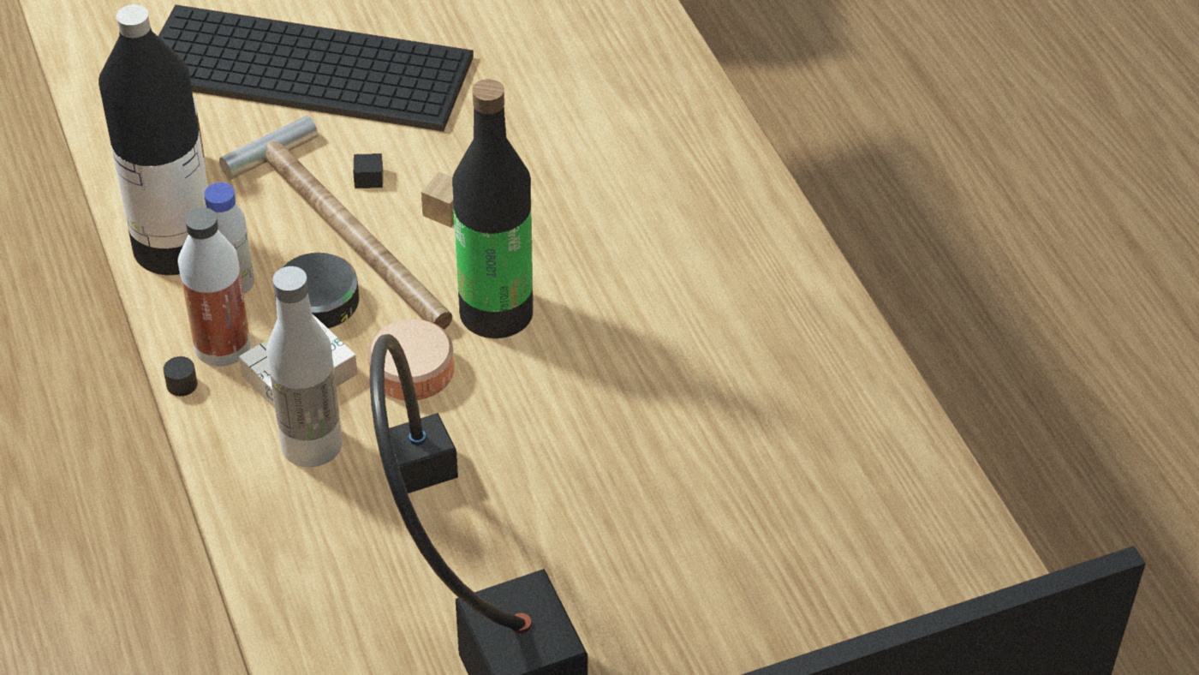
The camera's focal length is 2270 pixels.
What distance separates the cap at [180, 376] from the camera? Estimated at 223 centimeters.
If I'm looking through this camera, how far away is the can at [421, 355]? 224 centimeters, roughly.
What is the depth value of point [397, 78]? The camera is 255 centimeters from point [397, 78].
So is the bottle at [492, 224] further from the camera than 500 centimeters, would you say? No.
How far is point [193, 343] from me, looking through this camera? Approximately 227 centimeters.
